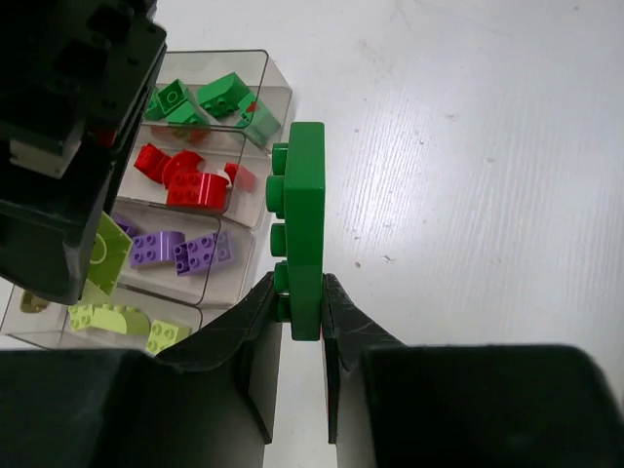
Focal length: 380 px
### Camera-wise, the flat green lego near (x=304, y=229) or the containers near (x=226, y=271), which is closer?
It's the flat green lego.

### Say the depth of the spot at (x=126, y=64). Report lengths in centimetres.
The spot at (x=126, y=64) sits about 9.7 centimetres away.

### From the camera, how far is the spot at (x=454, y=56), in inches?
I'd estimate 13.8 inches.

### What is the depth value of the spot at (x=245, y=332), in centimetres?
The depth is 8.7 centimetres.

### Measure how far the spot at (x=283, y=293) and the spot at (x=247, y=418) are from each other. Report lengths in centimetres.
Close to 5.7 centimetres.

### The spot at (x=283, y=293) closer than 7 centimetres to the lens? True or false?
False

